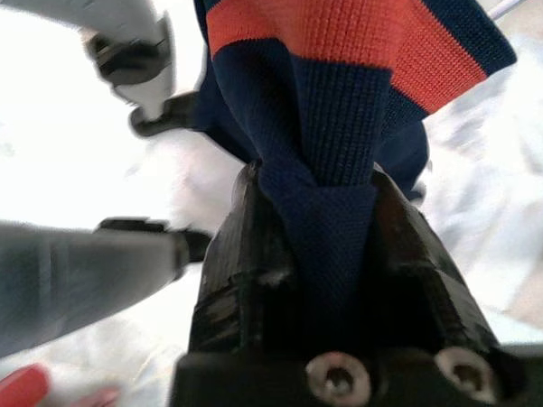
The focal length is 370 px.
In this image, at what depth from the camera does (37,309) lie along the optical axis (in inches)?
8.27

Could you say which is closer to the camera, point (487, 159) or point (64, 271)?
point (64, 271)

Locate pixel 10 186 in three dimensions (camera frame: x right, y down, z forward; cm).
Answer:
(-52.9, -3.5, 73.5)

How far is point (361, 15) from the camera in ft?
0.180

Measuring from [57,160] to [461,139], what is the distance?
0.846m

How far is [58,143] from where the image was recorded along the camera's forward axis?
738 mm

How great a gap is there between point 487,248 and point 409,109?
0.813 meters

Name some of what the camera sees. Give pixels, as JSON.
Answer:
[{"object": "orange band", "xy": [345, 25]}]

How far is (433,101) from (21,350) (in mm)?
255

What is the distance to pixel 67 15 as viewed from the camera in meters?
0.306

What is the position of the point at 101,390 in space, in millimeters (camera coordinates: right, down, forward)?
(-333, 366, 713)

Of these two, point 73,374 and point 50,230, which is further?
point 73,374

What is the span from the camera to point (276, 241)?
0.193 ft

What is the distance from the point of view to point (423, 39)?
71 millimetres

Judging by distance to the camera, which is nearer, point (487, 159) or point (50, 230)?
point (50, 230)

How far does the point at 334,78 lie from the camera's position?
0.057m

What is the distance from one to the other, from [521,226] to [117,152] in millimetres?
856

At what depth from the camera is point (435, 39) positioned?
7.1 centimetres
